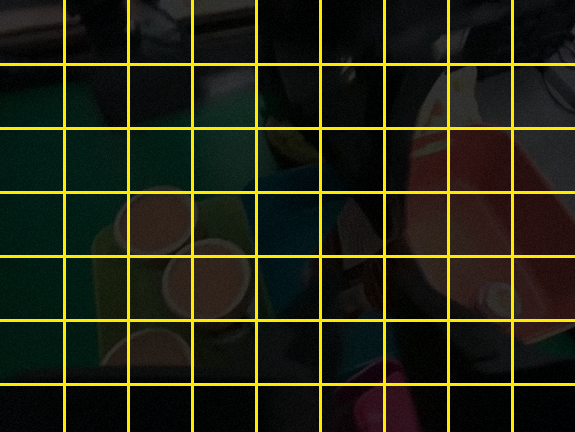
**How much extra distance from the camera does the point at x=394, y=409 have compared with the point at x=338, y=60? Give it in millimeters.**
103 mm

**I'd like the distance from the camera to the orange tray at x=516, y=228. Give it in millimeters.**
378 mm

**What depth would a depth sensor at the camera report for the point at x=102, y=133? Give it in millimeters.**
486 mm

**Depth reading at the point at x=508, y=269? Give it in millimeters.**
372 mm

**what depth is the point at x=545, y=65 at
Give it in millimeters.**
1829 mm

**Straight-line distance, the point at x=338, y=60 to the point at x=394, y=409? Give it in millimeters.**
216 mm

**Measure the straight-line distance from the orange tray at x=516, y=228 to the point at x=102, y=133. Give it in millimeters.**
481 mm

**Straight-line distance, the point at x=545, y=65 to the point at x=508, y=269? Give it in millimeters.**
1993 mm

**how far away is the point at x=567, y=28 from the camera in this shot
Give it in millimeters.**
1751 mm

